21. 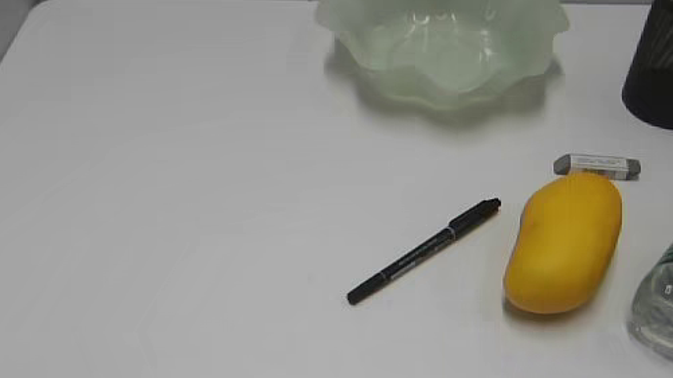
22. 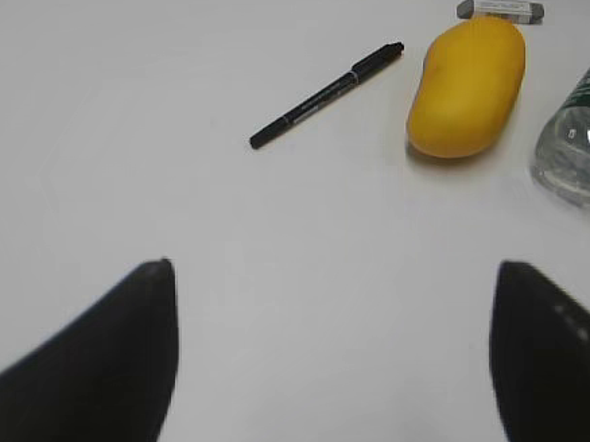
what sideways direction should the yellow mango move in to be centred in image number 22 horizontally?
left
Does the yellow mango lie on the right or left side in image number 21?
right
